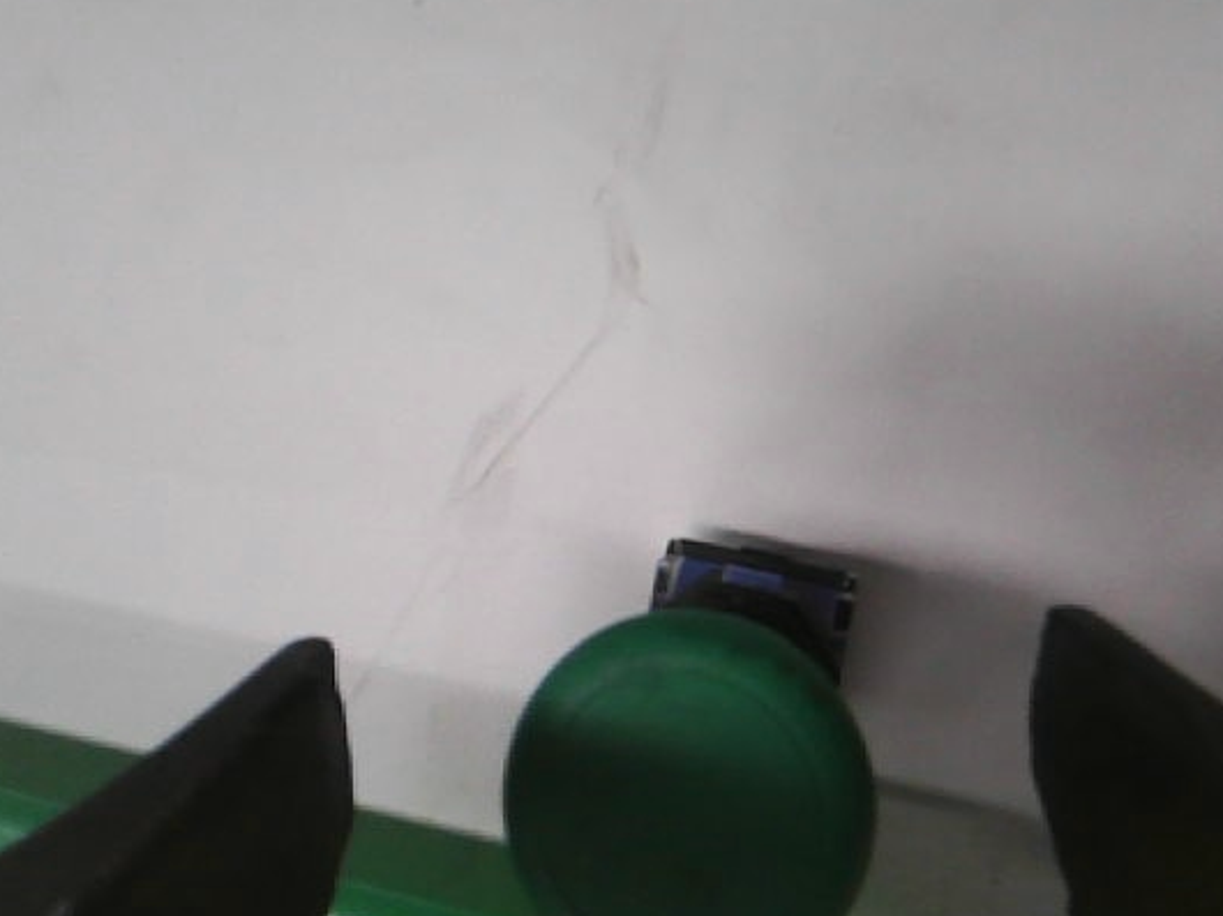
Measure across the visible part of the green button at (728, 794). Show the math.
Physical size: about 3.8 cm
Opposite edges: (504, 794), (875, 794)
Size in the image = 875 - 504 = 371 px
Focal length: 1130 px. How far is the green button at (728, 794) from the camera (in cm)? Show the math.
Depth = focal length * physical size / size in the image = 1130 * 3.8 / 371 = 11.6 cm
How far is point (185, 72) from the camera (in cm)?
21.0
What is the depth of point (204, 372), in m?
0.207
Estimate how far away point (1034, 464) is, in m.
0.187
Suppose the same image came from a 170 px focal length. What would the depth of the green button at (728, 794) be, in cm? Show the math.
Depth = focal length * physical size / size in the image = 170 * 3.8 / 371 = 1.7 cm
